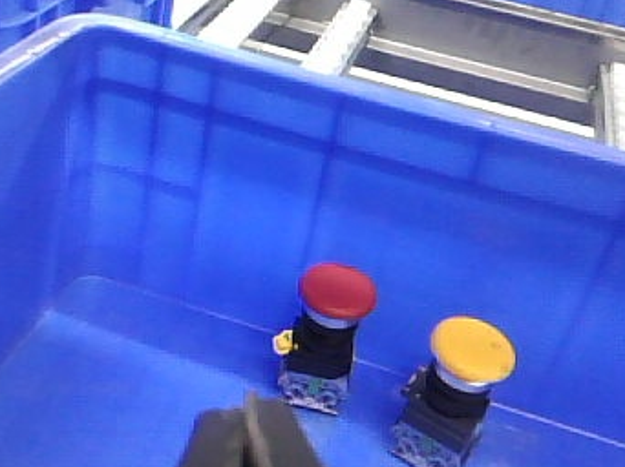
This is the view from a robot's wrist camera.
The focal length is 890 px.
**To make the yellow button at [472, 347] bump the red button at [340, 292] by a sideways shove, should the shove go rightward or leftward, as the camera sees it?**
leftward

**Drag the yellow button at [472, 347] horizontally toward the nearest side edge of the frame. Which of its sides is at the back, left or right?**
left

